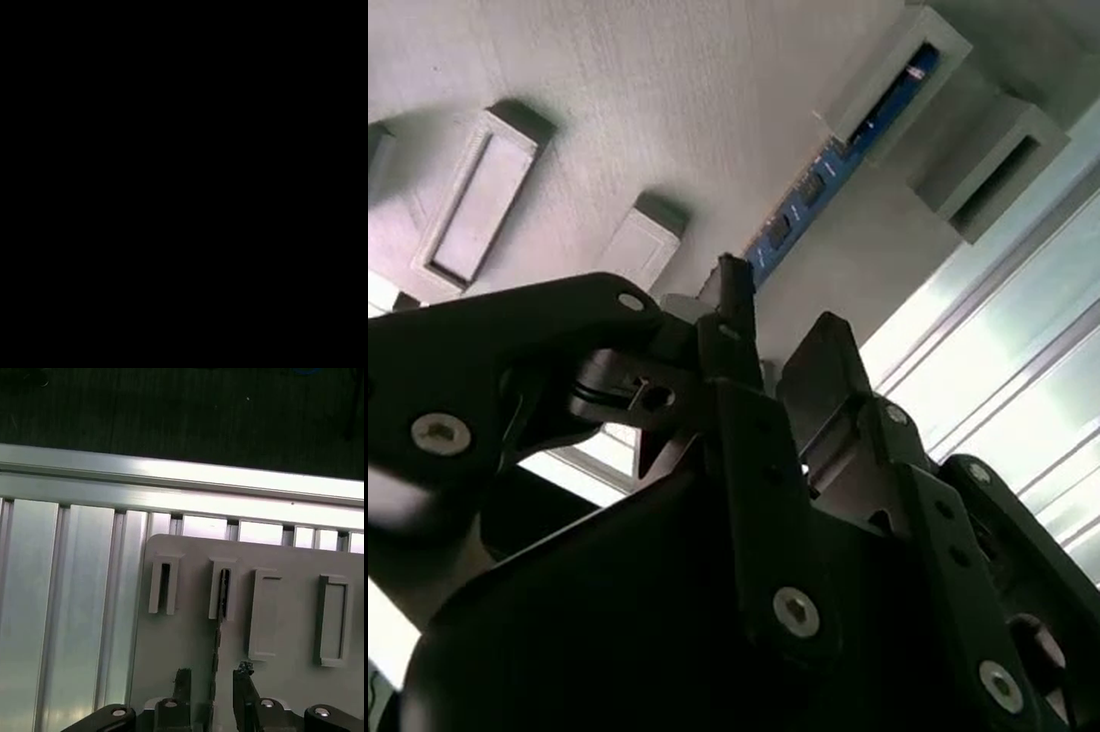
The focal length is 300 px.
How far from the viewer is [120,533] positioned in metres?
0.21

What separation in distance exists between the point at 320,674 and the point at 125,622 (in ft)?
0.45

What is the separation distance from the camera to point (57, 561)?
0.693 feet

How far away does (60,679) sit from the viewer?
0.686ft

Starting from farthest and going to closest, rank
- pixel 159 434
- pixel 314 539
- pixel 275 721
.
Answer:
pixel 159 434
pixel 314 539
pixel 275 721

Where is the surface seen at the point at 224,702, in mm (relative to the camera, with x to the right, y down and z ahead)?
(29, 104, 200)

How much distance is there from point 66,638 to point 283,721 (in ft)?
0.53

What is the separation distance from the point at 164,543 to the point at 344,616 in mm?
127

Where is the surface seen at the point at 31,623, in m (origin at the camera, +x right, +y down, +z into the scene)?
(-0.105, 0.051, 0.210)

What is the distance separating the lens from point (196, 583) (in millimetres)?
203

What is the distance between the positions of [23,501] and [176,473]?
10.9 centimetres

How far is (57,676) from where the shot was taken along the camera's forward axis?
20.9 cm

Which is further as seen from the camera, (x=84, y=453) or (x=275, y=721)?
(x=84, y=453)

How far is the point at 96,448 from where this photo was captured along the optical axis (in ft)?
3.40

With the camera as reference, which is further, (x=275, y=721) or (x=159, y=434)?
(x=159, y=434)

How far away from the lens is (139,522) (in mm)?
211

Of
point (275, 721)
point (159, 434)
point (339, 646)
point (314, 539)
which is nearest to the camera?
point (275, 721)

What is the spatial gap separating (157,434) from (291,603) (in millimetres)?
953

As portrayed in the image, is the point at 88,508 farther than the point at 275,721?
Yes

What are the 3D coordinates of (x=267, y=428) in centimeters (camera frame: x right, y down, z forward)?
(29.6, -42.3, 103.5)

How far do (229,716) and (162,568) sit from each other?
0.11 metres

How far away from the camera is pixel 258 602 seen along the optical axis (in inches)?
7.57

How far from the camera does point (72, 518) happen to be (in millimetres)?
212
